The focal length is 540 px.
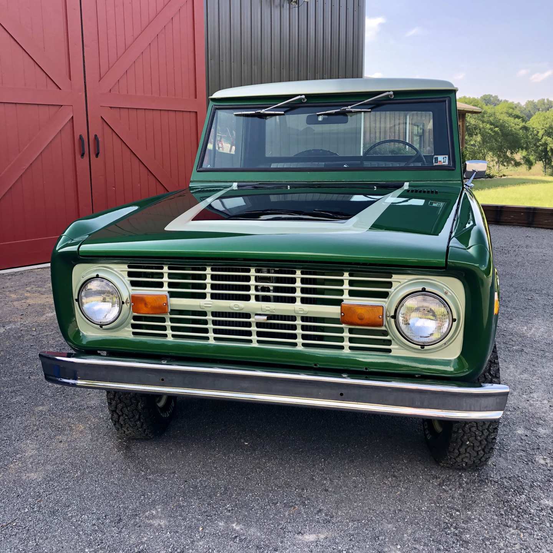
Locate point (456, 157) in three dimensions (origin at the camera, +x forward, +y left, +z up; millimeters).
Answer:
(3086, -1026, 678)

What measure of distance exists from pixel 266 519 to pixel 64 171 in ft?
19.8

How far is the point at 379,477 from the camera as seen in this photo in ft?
7.81

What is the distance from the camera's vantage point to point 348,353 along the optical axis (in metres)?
2.01

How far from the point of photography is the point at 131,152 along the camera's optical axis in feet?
24.9

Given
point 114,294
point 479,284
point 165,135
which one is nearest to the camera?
point 479,284

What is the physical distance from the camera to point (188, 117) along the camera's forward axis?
324 inches

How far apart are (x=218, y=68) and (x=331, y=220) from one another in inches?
285

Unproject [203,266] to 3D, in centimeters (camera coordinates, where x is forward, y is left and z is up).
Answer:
(206, 28, 4)

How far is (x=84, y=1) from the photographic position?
269 inches

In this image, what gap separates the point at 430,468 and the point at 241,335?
3.59ft

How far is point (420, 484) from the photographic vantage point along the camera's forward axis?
2320 millimetres

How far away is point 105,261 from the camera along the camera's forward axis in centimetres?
215

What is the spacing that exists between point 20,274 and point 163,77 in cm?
345

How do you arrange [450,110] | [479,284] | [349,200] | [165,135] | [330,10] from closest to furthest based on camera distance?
[479,284]
[349,200]
[450,110]
[165,135]
[330,10]

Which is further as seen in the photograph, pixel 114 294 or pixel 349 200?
pixel 349 200

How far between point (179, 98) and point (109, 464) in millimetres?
6571

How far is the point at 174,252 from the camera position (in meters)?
2.05

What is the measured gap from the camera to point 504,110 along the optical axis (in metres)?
54.3

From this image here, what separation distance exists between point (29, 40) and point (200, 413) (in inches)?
218

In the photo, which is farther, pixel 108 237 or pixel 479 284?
pixel 108 237

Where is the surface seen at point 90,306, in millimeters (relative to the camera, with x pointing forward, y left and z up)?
(2193, 752, -122)
